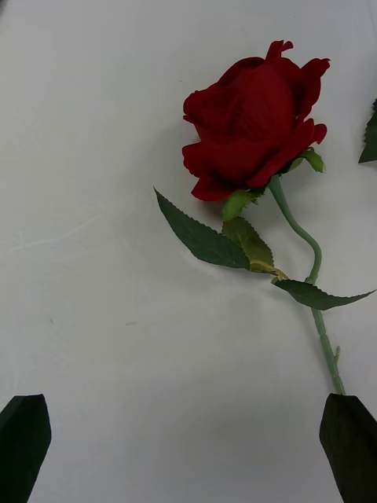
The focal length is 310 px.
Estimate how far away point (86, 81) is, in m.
0.206
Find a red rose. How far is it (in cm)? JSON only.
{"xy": [254, 119], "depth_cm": 14.9}
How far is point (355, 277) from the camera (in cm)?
22.5
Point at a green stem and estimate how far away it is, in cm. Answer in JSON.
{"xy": [275, 185], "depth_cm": 18.8}
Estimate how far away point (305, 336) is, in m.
0.223
